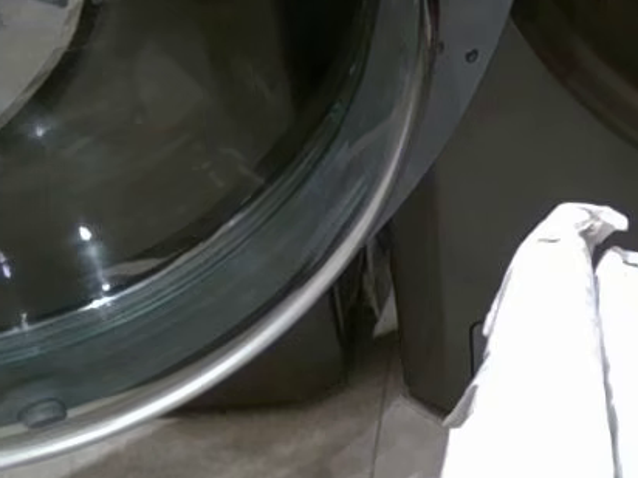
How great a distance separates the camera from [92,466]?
910 millimetres

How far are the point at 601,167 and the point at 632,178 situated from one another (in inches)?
0.89

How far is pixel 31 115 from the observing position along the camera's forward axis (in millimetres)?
472

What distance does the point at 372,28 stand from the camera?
477 mm

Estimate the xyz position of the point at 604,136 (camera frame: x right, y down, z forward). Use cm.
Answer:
(17.9, -6.5, 62.4)

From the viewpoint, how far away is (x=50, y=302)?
508mm

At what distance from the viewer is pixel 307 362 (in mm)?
868

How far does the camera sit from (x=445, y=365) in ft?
2.684

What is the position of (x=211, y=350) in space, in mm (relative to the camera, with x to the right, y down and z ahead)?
(-41, 44, 413)

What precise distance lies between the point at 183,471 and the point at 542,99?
467mm

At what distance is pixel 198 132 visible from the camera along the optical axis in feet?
1.624

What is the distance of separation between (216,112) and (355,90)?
6.5 centimetres

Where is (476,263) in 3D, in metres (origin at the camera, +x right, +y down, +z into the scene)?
(0.113, 0.016, 0.722)

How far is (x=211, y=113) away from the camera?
0.492m

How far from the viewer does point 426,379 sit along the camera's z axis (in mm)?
854
